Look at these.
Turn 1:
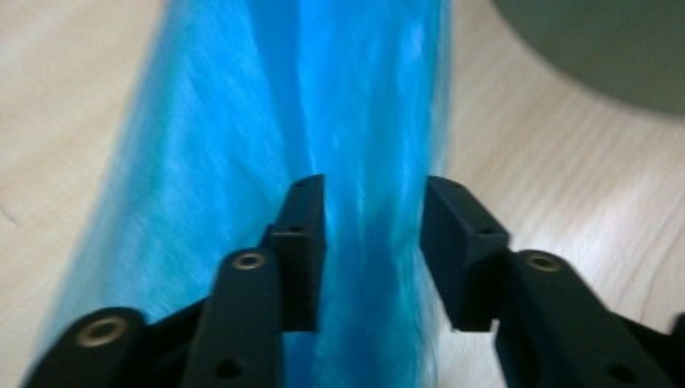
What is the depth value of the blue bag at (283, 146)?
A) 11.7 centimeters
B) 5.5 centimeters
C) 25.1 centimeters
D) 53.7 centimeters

A

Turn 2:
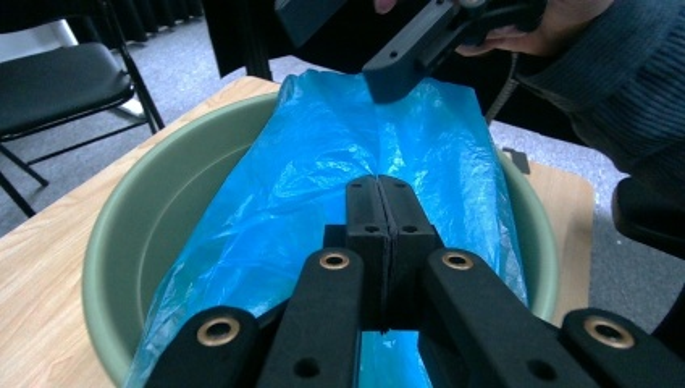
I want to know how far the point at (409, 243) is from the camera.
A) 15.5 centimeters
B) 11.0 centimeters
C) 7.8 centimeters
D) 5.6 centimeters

C

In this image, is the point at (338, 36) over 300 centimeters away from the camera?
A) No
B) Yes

A

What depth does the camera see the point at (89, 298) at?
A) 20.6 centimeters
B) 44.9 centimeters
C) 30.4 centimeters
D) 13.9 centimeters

D

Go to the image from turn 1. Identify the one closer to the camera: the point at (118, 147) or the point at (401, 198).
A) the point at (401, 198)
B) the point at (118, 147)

A

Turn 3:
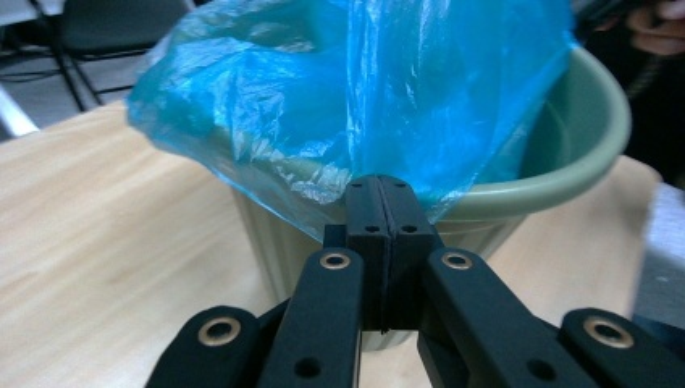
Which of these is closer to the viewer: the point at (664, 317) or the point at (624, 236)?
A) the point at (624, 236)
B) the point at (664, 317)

A

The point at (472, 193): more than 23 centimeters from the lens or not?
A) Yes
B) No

B

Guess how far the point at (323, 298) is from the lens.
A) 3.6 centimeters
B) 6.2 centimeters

B

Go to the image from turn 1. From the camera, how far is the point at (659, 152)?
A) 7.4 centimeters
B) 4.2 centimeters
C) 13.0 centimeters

C

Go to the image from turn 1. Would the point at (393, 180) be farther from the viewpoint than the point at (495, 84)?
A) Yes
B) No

B

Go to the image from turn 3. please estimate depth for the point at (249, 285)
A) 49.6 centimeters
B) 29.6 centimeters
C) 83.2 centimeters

B

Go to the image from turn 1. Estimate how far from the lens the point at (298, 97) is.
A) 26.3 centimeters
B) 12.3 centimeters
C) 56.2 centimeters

B

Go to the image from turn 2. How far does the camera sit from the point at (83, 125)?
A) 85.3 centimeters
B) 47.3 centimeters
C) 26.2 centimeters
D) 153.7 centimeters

D

